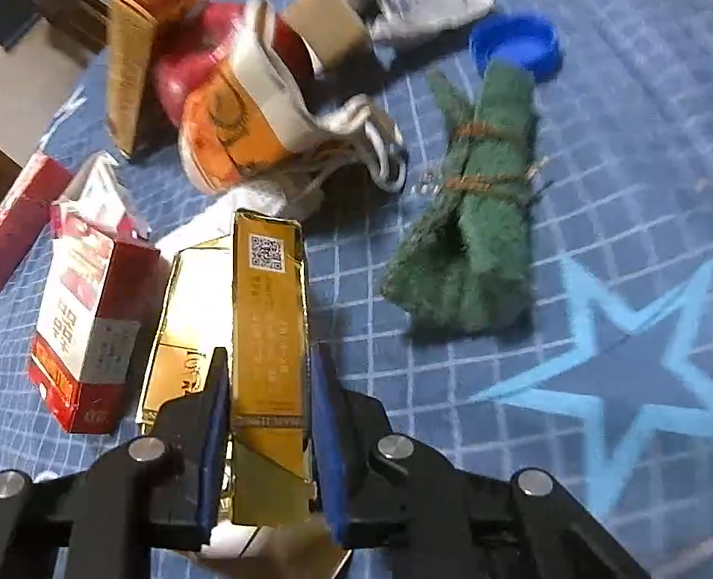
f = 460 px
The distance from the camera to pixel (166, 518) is 62 mm.
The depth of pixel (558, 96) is 155 mm.
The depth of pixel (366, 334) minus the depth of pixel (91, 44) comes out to -1280 mm.
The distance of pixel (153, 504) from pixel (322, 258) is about 114 mm.
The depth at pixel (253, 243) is 132 mm.
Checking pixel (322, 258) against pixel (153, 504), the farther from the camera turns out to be pixel (322, 258).
